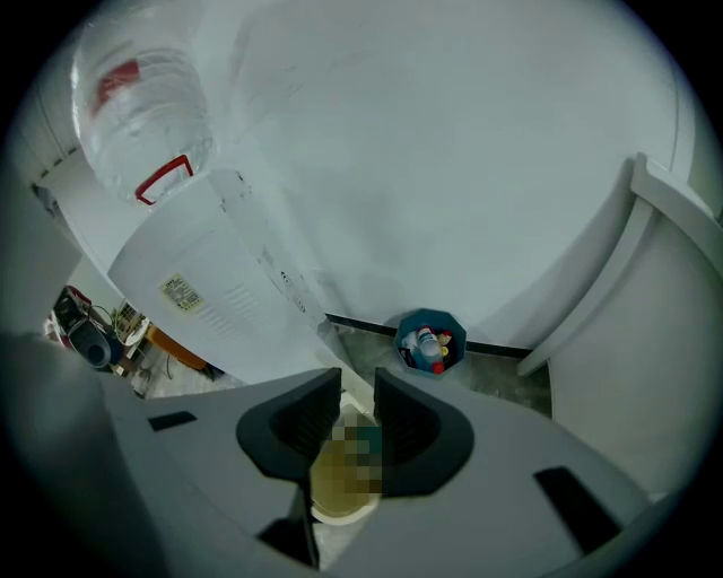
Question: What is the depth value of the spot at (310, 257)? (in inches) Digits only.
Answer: 23.1

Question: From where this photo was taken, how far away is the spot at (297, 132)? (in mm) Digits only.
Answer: 290

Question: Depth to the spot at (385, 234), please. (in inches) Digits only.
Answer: 16.1

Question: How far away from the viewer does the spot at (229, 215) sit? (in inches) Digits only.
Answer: 8.0

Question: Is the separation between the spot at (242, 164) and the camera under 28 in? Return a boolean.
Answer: True

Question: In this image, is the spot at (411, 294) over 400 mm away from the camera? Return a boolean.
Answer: True

